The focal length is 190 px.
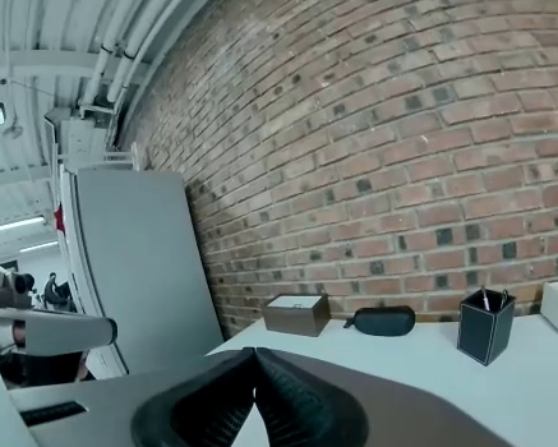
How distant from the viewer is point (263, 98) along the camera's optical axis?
0.682 meters

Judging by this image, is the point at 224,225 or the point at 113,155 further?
the point at 113,155

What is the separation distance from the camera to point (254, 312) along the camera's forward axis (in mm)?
816

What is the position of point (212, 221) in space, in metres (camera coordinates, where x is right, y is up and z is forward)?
(-0.323, 0.014, 0.912)

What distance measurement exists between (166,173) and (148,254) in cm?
40.5

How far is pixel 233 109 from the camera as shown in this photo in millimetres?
765

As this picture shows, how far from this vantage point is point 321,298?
23.10 inches

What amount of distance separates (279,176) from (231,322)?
2.529 ft

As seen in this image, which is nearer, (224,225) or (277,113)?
(277,113)

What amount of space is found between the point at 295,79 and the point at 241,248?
2.218 ft

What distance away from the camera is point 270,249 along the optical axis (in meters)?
0.738

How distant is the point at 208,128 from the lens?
0.861 meters

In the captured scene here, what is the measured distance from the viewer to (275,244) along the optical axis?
0.721 m

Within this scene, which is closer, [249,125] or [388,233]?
[388,233]

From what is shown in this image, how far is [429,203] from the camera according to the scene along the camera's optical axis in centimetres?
44.8

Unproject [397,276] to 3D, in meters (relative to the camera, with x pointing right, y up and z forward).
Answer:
(0.341, -0.140, 0.500)

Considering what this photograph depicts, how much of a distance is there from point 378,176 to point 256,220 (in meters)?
0.456

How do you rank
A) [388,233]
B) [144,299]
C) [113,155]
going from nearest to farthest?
[388,233] → [144,299] → [113,155]

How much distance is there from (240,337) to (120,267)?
530 mm

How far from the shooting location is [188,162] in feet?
3.212

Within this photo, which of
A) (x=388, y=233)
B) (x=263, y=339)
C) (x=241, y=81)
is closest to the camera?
(x=388, y=233)

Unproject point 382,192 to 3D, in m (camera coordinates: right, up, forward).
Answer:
(0.284, 0.091, 0.513)

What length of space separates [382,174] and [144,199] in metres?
0.879
